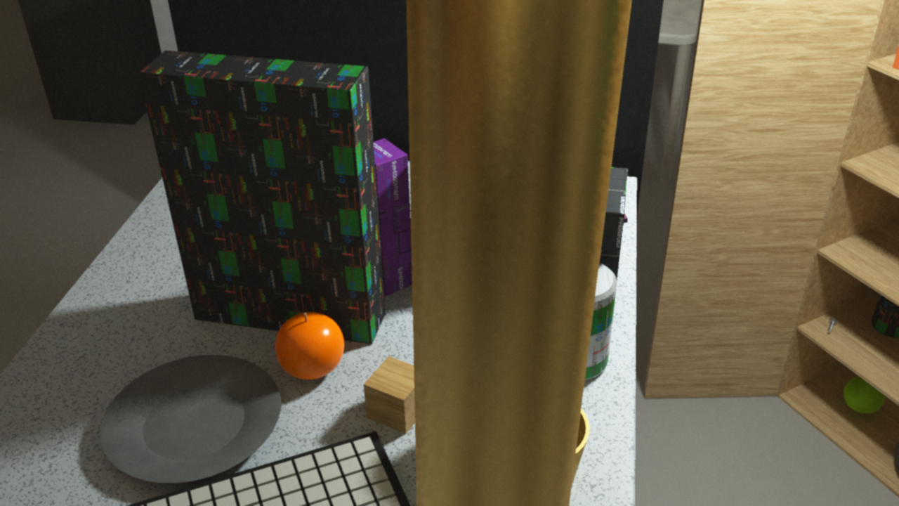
Comparing the point at x=1, y=145 with the plate near x=190, y=419, the object at greater depth is the point at x=1, y=145.
Between the point at x=676, y=266 and the box near x=270, y=187, the lens is nearest to the box near x=270, y=187.
The estimated distance from the plate near x=190, y=419 to the block near x=391, y=395 is 207 mm.
